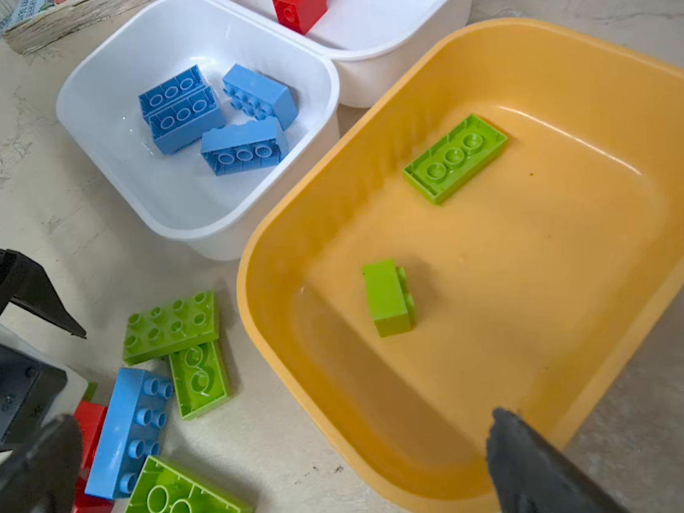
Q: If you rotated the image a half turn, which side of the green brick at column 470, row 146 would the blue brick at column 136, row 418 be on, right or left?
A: right
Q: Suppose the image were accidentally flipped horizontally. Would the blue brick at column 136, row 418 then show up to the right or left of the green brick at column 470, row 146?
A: right
